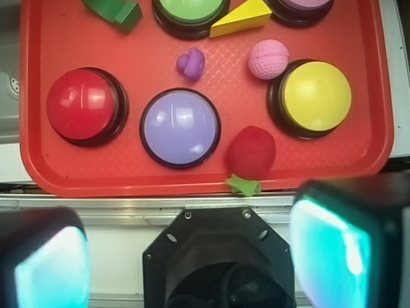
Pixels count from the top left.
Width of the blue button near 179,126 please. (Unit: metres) 0.078 m
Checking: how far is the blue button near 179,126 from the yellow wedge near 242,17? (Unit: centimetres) 12.9 cm
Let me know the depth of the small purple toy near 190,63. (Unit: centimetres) 27.5 cm
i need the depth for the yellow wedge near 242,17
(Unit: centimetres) 27.6 cm
